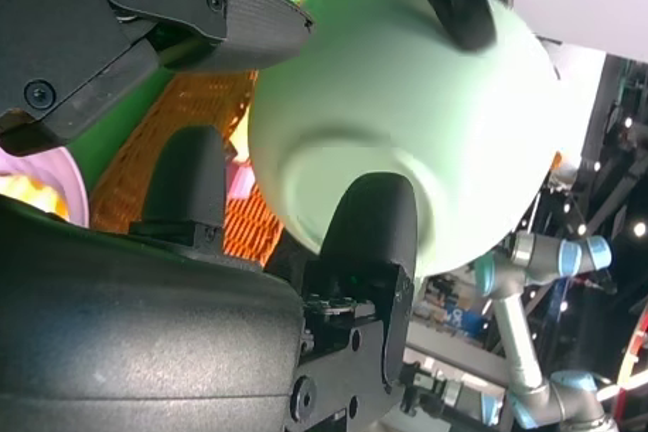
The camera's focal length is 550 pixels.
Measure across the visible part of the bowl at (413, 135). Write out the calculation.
True span ≈ 17.1 cm
Edges: (258, 80), (550, 165)
Apparent span = √((550 − 258)² + (165 − 80)²) = 304 px
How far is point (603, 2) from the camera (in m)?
2.171
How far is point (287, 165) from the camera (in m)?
0.307
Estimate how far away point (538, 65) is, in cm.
28.8
